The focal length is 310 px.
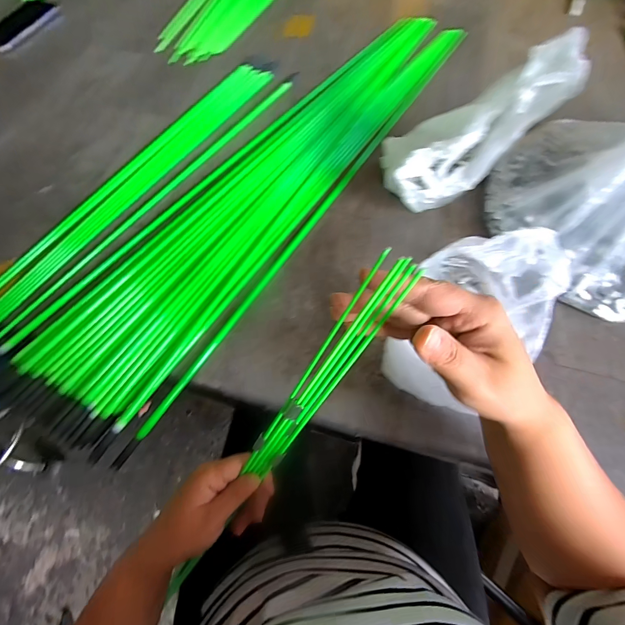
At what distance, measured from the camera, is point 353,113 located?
0.522m

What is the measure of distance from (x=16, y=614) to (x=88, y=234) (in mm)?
1217

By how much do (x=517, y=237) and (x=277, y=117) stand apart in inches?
16.52

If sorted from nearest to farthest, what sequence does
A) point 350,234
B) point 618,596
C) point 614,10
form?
point 618,596, point 350,234, point 614,10

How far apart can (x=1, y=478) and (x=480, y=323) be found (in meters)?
1.485

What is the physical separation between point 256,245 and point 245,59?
0.422m

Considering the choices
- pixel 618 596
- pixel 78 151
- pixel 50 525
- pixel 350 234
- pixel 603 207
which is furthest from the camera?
pixel 50 525

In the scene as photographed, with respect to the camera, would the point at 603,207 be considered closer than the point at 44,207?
Yes

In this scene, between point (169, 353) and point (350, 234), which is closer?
point (169, 353)

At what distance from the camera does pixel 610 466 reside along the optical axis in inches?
12.63

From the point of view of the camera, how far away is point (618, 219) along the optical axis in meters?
0.325

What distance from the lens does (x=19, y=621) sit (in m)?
0.885

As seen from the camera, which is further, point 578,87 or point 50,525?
point 50,525

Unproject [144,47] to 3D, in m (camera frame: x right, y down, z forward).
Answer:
(-0.317, -0.497, 0.608)

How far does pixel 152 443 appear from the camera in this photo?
3.409ft

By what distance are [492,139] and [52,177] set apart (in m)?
0.607

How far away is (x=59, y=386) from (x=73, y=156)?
0.380 m

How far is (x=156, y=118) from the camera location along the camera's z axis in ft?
1.798

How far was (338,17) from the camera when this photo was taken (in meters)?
0.658

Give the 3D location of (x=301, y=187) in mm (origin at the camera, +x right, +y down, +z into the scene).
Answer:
(-16, -181, 465)

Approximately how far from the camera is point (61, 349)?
353 mm

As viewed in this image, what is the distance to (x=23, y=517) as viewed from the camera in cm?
98.5

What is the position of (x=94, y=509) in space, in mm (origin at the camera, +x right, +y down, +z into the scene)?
(-691, 627, 977)
